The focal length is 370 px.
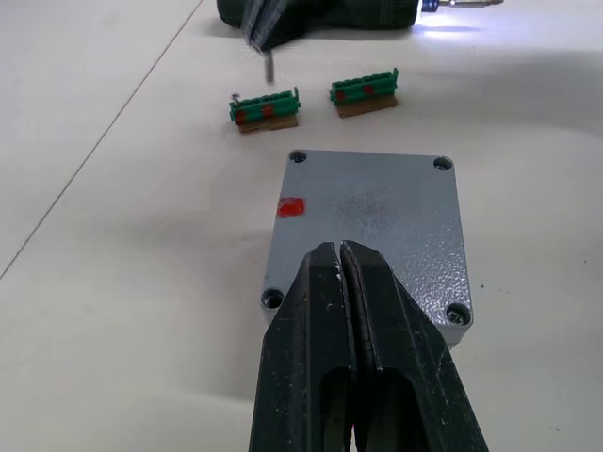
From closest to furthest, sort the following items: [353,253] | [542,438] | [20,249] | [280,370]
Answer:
[280,370], [353,253], [542,438], [20,249]

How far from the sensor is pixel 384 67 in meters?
0.27

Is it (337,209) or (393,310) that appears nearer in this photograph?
(393,310)

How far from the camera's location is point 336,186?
14.8 centimetres

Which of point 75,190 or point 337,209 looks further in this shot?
point 75,190

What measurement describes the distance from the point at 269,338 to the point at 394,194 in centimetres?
9.6

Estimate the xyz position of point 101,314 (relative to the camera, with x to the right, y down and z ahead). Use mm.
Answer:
(-93, 40, 170)

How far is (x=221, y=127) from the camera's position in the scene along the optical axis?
247 millimetres

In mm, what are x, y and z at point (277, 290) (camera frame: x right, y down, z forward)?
(-8, 20, 119)

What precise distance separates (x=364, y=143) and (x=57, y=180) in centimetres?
19.3

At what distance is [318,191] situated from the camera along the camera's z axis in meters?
0.15

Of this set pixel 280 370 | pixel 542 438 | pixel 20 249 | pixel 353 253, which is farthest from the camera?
pixel 20 249

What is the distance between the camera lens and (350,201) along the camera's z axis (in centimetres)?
14.4

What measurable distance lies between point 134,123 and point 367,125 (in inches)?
6.28

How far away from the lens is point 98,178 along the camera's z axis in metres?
0.23

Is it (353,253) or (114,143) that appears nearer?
(353,253)

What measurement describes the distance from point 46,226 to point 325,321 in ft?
0.68

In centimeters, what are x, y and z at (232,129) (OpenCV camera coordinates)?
(-4.6, -6.5, 24.5)

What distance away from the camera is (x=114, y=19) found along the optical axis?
0.35 m

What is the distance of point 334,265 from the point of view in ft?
0.27

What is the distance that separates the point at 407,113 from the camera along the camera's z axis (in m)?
0.24

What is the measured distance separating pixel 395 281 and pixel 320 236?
0.06 m

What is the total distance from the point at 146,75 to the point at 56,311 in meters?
0.20
